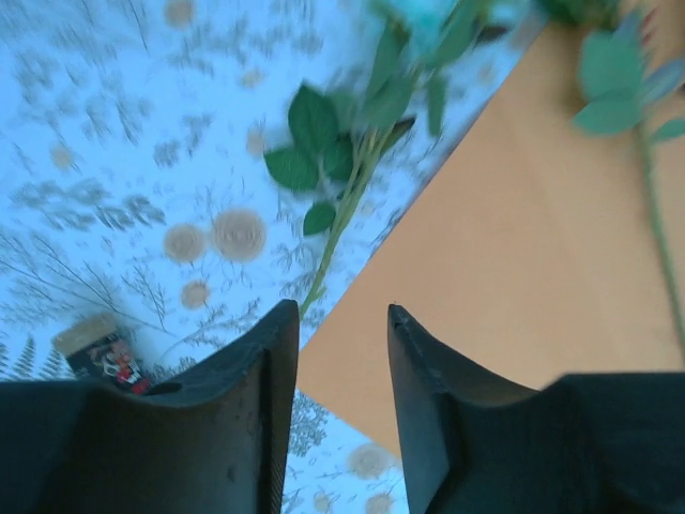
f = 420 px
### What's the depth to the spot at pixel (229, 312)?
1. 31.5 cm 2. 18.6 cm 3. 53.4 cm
1. 31.5 cm

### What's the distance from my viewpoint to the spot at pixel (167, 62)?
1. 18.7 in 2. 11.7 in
2. 11.7 in

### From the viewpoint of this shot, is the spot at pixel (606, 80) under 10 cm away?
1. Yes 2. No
2. No

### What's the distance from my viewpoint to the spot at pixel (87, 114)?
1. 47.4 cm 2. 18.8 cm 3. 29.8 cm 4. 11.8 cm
3. 29.8 cm

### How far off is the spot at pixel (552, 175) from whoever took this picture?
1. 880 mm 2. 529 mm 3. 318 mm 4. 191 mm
3. 318 mm

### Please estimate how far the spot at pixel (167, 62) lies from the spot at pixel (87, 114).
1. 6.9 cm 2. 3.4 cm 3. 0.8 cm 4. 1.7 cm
1. 6.9 cm

